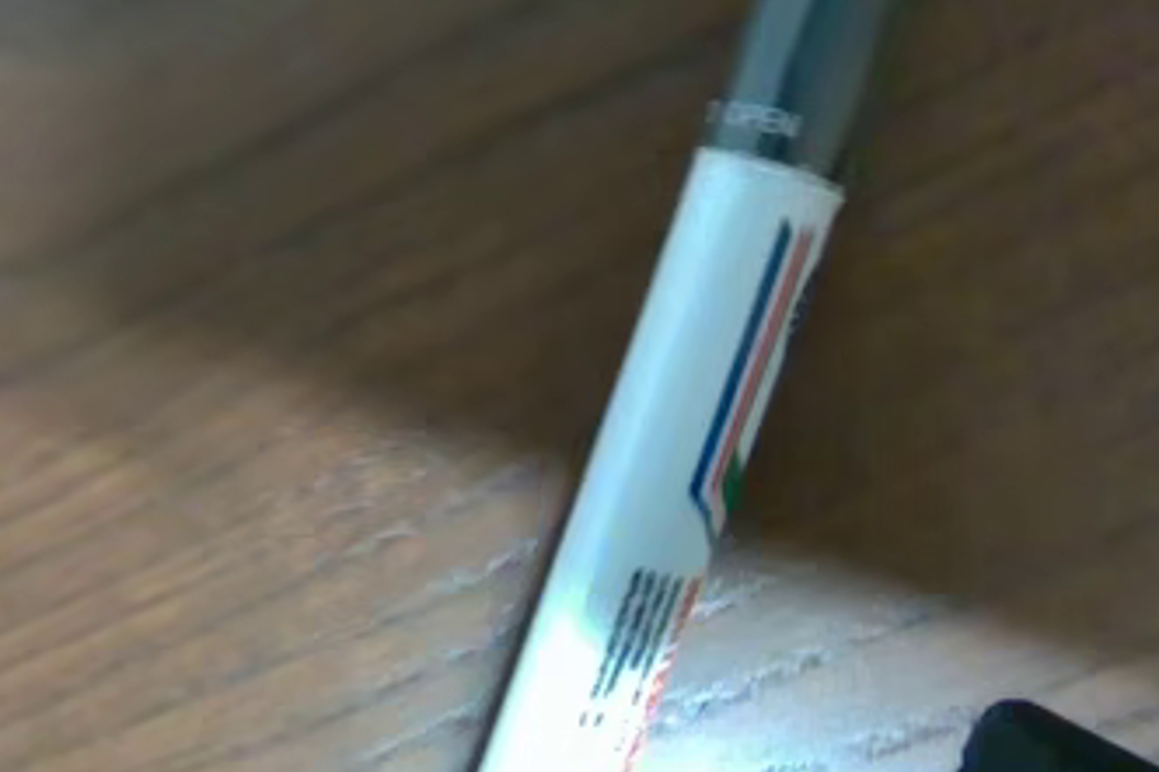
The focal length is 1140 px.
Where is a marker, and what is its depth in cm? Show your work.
Pixel: (762, 193)
Edge pixels: (622, 369), (760, 418)
Span in the image = √((760 − 622)² + (418 − 369)²) = 146 px
Physical span ≈ 1.4 cm
Distance = focal length × physical span / span in the image = 1140 × 1.4 / 146 = 10.9 cm
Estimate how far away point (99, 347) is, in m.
0.142
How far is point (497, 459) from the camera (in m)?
0.131
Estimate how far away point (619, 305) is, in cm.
12.6
